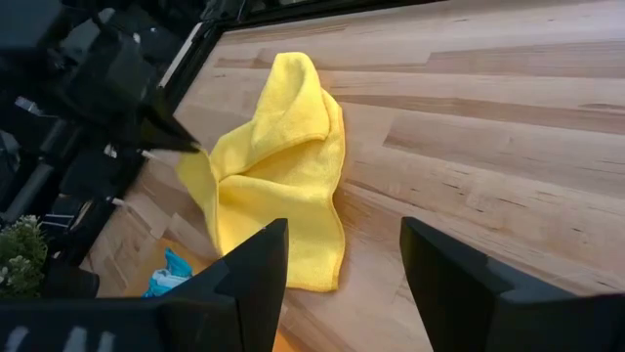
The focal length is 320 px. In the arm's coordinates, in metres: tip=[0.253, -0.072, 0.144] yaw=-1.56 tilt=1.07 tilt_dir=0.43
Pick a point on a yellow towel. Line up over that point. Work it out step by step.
Yellow towel: at (276, 164)
Spot straight below the gripper: (471, 306)
Error right in the image ≈ -0.180 m
Error up in the image ≈ 0.182 m
Image right, in the arm's axes = (cos(yaw), sin(yaw)) = (cos(-1.56), sin(-1.56)) = (0.011, -1.000)
Image up, in the arm's axes = (-sin(yaw), cos(yaw)) = (1.000, 0.011)
Move = error right × image right + error up × image up = -0.180 × (0.011, -1.000) + 0.182 × (1.000, 0.011) = (0.180, 0.182) m
Goal = tip + move = (0.253, -0.072) + (0.180, 0.182) = (0.433, 0.110) m
Length of the move = √(0.180² + 0.182²) = 0.256 m
Lined up before moving (within 0.02 m)? 0.256 ≥ 0.02, so no
